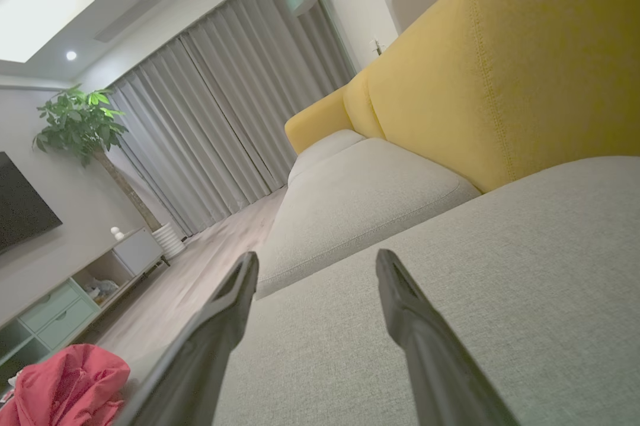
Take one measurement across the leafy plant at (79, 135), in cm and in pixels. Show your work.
Physical size ≈ 66.2 cm
Opposite edges: (76, 159), (86, 93)
Size in pixels = √((86 − 76)² + (159 − 93)²) = 67 px
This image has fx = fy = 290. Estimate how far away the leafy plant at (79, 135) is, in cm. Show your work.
Distance = focal length × physical size / size in pixels = 290 × 66.2 / 67 = 286.5 cm
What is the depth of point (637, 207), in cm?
26.7
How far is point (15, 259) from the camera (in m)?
2.057
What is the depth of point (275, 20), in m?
3.121
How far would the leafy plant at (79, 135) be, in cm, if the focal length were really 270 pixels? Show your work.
Distance = focal length × physical size / size in pixels = 270 × 66.2 / 67 = 266.8 cm
